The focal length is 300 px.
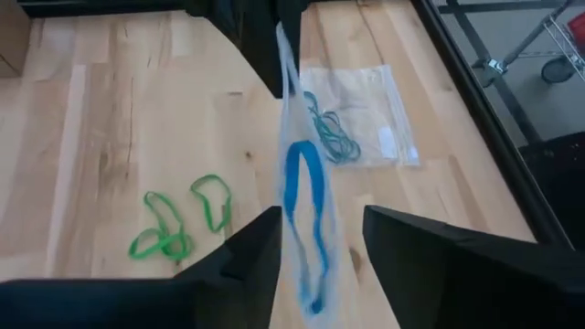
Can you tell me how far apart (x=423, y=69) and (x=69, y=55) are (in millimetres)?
512

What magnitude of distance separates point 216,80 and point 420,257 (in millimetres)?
387

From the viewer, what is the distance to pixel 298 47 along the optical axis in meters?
0.13

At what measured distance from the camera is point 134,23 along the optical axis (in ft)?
1.45

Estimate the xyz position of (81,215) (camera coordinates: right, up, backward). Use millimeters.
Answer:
(-228, -53, -316)

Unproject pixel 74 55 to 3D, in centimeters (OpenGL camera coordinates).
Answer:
(-30.3, 15.4, -40.5)

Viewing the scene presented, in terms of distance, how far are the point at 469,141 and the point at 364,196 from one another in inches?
7.01

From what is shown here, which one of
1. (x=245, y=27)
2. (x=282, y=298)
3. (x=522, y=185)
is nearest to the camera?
(x=245, y=27)

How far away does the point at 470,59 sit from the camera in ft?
4.90

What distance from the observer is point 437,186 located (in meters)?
0.37

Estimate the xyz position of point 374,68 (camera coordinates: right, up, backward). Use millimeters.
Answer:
(121, 147, -443)

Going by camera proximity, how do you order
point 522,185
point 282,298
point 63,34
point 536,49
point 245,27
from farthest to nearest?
point 536,49 → point 63,34 → point 522,185 → point 282,298 → point 245,27

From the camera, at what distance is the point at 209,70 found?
16.27 inches

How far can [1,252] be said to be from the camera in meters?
0.29

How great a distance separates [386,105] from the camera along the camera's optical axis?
415 millimetres

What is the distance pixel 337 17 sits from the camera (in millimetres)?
483

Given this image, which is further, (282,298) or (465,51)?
(465,51)

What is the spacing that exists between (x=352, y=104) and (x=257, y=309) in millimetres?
375

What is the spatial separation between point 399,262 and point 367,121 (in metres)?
0.34

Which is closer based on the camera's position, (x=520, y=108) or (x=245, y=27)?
(x=245, y=27)

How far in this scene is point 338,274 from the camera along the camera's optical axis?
1.027 ft

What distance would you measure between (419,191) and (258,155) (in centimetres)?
20.2

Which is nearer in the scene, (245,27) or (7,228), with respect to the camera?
(245,27)
